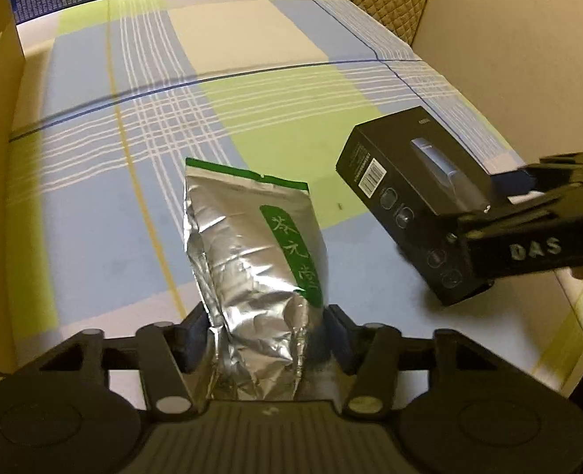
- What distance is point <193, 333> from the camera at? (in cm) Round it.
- 11 centimetres
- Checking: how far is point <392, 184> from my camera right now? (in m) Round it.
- 0.19 metres
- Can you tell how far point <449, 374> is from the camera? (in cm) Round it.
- 7 centimetres
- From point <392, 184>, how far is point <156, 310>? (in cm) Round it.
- 15 centimetres
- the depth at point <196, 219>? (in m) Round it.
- 0.15 metres
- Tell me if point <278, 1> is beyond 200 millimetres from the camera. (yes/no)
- yes
